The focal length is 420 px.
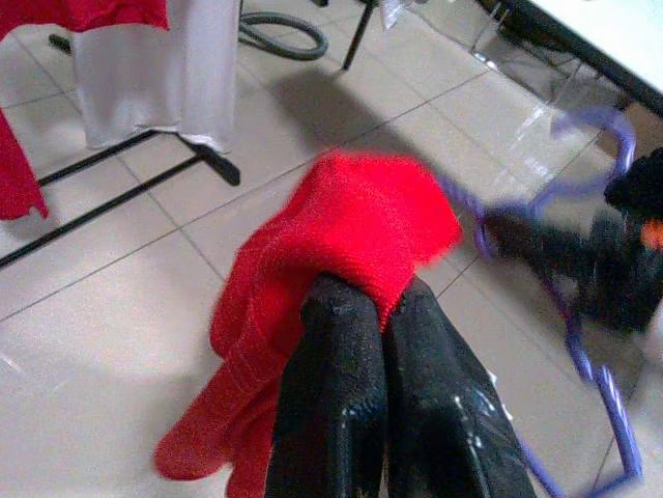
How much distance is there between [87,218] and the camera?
0.96 meters

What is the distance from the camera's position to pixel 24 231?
35.72 inches

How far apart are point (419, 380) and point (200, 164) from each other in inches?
45.88

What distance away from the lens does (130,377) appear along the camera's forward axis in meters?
0.84

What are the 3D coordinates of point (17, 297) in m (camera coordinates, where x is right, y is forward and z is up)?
(-0.659, 0.846, -0.092)

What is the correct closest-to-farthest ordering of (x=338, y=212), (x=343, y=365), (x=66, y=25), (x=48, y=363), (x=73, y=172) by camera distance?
(x=343, y=365), (x=338, y=212), (x=66, y=25), (x=48, y=363), (x=73, y=172)

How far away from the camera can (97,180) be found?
3.340ft

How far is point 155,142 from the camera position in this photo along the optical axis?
44.10 inches

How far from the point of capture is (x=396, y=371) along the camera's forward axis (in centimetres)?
6.4

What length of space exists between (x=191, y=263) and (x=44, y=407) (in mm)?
392

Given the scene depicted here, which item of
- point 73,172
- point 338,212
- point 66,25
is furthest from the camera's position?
point 73,172

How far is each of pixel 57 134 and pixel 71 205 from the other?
22.7 cm

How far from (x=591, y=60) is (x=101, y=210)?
3.305ft

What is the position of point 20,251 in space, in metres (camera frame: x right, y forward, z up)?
(-0.683, 0.885, 0.001)

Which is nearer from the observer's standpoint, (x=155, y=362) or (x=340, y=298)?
(x=340, y=298)

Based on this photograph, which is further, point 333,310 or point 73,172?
point 73,172

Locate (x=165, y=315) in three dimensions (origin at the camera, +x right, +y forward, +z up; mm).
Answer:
(-378, 908, -140)

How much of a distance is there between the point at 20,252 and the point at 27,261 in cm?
2.6

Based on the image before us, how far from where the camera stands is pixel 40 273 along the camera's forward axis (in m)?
0.88

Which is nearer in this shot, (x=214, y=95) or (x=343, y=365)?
(x=343, y=365)

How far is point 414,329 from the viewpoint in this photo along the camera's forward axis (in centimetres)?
6.8

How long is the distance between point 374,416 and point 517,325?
4.126 ft

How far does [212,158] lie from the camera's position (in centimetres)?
114.0
